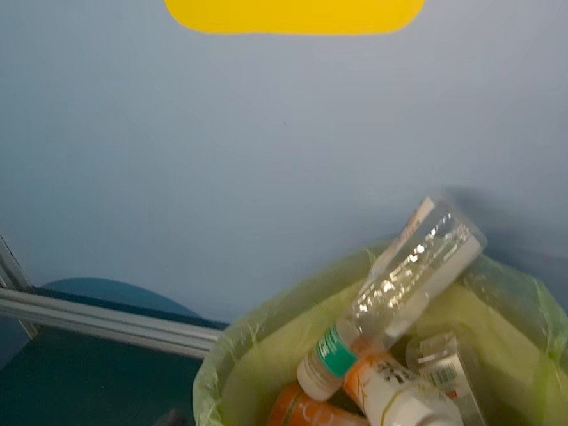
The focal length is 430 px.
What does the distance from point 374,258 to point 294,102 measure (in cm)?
16.7

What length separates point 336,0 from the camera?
364 mm

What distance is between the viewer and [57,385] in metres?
0.801

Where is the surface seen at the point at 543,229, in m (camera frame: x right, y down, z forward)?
(0.262, 0.016, 0.391)

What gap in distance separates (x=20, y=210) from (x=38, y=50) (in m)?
0.299

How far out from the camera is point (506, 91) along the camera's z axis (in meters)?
0.337

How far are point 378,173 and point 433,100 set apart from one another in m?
0.096

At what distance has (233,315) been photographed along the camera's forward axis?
69.4cm

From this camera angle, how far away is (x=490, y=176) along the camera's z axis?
385mm

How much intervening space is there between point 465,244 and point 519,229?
12.1cm

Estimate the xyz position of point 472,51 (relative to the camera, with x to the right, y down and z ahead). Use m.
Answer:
(0.159, -0.128, 0.332)

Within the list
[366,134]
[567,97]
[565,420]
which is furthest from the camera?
[366,134]

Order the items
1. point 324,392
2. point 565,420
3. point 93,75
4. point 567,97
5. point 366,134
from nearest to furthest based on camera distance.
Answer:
point 565,420, point 567,97, point 324,392, point 366,134, point 93,75

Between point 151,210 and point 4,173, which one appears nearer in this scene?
point 151,210

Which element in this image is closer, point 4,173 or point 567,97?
point 567,97

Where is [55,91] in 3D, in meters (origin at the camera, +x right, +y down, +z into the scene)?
(-0.263, -0.139, 0.585)

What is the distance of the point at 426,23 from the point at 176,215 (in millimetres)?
406

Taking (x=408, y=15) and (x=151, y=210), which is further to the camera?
(x=151, y=210)

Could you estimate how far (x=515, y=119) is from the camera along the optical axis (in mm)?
345

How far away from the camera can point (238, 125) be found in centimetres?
48.7

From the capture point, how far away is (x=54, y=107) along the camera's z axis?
0.601 meters

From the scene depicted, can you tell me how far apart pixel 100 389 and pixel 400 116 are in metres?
0.639

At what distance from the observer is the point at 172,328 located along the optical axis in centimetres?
72.4
